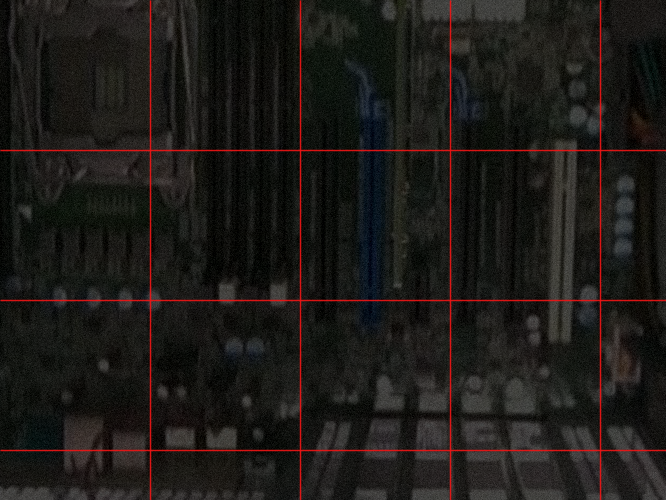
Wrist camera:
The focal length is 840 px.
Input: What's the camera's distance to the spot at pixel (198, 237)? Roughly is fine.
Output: 382 millimetres
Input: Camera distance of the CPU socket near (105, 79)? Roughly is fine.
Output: 373 millimetres
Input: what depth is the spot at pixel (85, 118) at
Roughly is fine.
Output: 376 millimetres
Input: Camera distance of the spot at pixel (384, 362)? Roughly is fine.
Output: 382 millimetres
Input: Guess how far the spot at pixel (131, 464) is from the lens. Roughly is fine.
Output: 373 millimetres
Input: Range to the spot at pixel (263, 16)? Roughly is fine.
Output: 358 millimetres
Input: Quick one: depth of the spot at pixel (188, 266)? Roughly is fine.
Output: 385 millimetres
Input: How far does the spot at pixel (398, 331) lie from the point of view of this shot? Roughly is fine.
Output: 376 millimetres
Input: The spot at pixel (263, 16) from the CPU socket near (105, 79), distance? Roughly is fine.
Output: 74 millimetres
